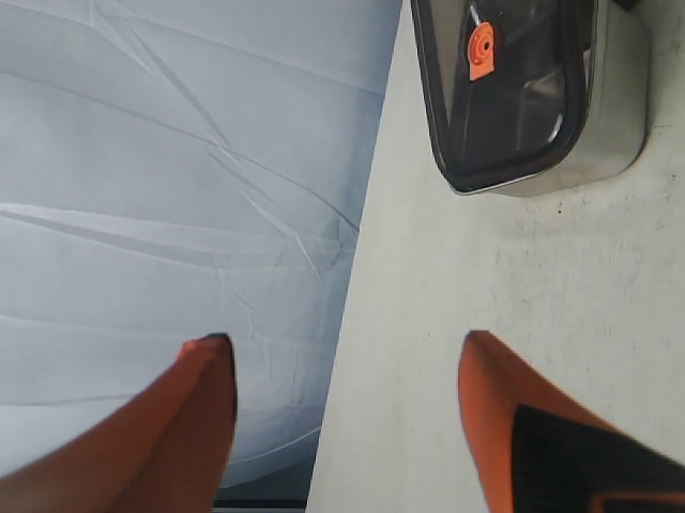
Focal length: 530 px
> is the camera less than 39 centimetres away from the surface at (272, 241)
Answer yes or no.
No
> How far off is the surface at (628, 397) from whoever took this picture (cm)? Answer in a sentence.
The camera sees the surface at (628, 397) at a depth of 31 centimetres.
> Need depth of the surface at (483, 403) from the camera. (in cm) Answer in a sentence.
The surface at (483, 403) has a depth from the camera of 10 centimetres.
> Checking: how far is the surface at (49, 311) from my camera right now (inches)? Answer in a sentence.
The distance between the lens and the surface at (49, 311) is 26 inches.
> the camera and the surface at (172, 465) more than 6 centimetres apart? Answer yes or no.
Yes
